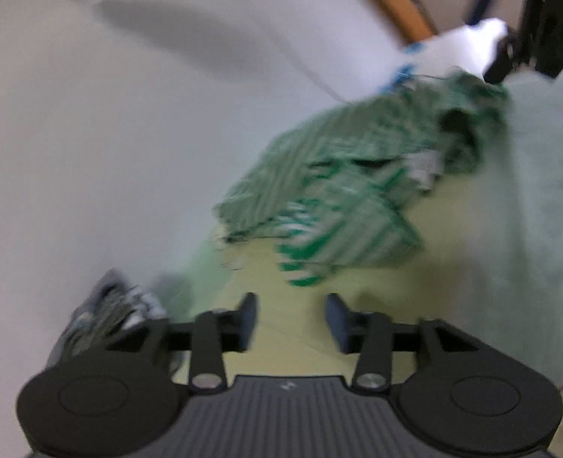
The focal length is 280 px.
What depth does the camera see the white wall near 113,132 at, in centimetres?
51.9 cm
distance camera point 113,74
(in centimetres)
49.1 cm
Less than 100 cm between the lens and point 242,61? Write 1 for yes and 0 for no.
1
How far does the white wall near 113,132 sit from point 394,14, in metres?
1.138 m
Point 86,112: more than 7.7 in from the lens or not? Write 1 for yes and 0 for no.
1
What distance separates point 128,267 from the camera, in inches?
22.1 in
